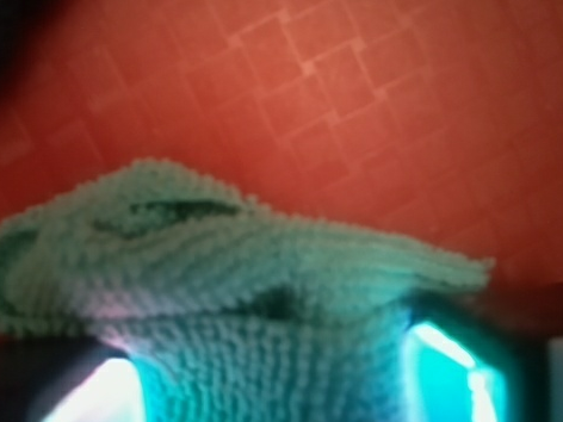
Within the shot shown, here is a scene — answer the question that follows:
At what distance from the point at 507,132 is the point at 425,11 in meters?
0.02

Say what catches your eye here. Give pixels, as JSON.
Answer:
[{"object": "blue cloth", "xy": [231, 280]}]

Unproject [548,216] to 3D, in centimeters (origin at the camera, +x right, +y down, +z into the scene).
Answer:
(4.5, 0.1, 6.5)

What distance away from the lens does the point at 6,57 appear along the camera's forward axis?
51mm

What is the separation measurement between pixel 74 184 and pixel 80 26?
0.072 feet

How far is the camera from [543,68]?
63 mm

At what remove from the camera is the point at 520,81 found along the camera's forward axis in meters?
0.06

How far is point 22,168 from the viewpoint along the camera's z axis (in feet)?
0.18

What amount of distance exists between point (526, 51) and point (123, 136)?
0.212ft

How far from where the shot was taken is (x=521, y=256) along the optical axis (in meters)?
0.07

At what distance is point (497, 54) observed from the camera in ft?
0.20

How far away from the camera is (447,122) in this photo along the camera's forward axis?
0.06 meters

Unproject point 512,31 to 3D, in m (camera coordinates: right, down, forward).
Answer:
(0.037, -0.029, 0.061)

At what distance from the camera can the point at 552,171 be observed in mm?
65

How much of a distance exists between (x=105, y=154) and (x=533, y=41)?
69 millimetres
